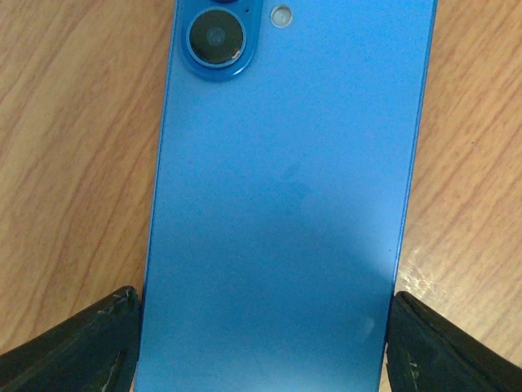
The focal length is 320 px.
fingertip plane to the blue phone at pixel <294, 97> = 0.6 inches
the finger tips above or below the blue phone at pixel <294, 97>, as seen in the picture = below
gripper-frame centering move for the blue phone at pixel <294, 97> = 0.3 inches right; 2.2 inches up
